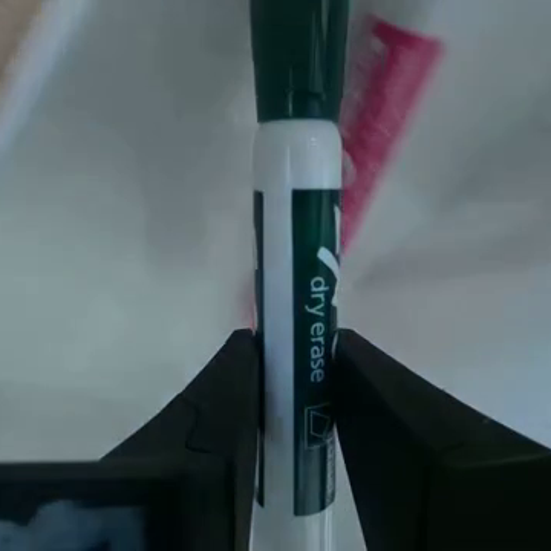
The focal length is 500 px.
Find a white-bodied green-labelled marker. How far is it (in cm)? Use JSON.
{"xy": [297, 25], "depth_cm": 8.0}
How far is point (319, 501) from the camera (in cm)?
9.7
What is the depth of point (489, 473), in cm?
5.0
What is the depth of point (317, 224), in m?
0.087
